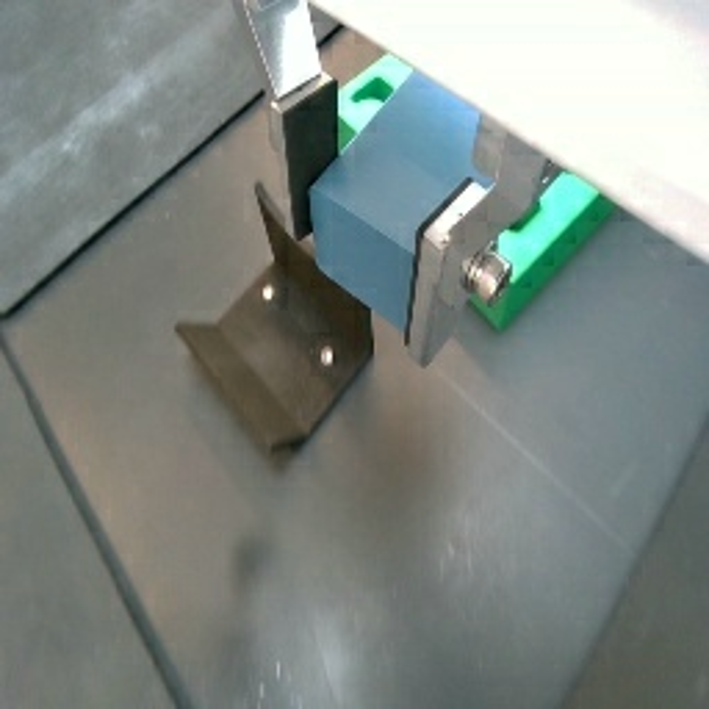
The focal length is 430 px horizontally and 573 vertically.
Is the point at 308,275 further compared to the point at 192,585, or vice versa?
the point at 308,275

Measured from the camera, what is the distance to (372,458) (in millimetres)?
322

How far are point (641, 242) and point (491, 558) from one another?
0.253 m

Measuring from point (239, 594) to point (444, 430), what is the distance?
6.68 inches

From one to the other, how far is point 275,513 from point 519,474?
17.5cm

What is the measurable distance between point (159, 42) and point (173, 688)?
1.522 feet

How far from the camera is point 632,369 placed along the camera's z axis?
326mm

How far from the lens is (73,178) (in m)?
0.433

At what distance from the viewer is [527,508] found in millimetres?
295

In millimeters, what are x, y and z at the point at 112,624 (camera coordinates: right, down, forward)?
(-151, 131, 275)

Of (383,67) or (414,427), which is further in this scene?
(383,67)

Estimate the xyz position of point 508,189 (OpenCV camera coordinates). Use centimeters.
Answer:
(3.5, -2.7, 9.4)

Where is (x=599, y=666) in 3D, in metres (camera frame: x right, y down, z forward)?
(0.145, 0.134, 0.245)

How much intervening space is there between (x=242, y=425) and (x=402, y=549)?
0.144 metres

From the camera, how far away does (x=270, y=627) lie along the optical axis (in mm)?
283

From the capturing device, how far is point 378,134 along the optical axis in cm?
15.2

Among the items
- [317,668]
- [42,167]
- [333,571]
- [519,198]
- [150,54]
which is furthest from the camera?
[150,54]

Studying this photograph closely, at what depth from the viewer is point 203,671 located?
0.909 ft

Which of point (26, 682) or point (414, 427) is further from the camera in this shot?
point (414, 427)

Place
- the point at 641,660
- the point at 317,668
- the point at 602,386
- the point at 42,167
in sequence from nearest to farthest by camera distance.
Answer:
the point at 641,660
the point at 317,668
the point at 602,386
the point at 42,167

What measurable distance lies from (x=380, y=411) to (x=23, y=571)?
0.252 metres

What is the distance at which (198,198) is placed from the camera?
457mm

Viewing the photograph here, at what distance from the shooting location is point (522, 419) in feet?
1.052
